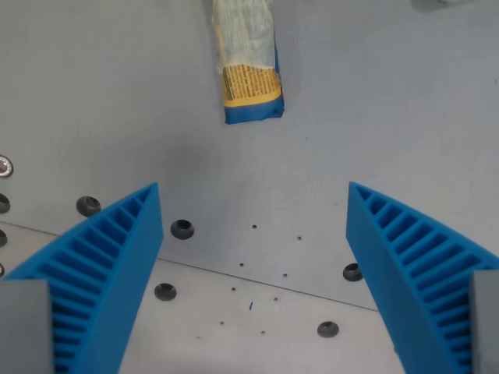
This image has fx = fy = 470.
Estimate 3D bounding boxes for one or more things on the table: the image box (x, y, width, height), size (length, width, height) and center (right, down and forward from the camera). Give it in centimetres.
blue and yellow packet: [221, 49, 64, 76], [3.7, 3.6, 2.5], [0.1, -6.1, 29.7] cm

